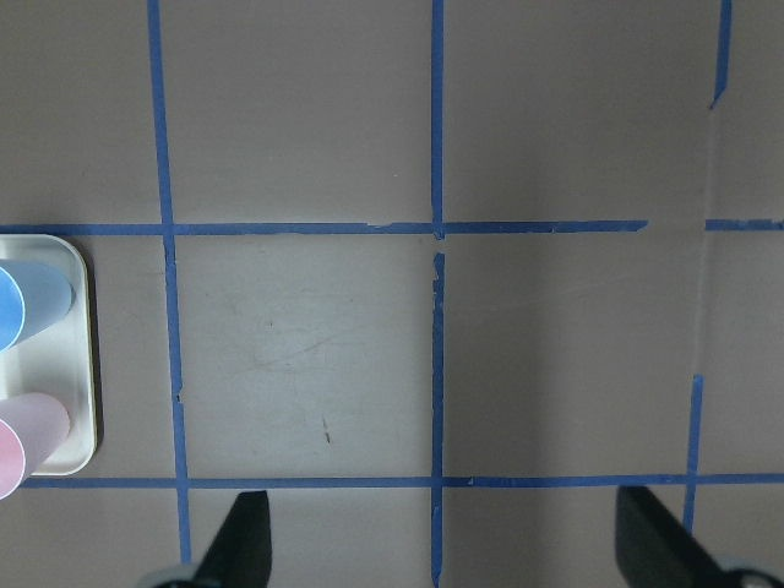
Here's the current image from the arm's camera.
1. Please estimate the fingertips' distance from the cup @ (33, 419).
44.6 centimetres.
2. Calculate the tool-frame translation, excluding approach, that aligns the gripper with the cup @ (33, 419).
31.7 centimetres to the left and 8.1 centimetres down.
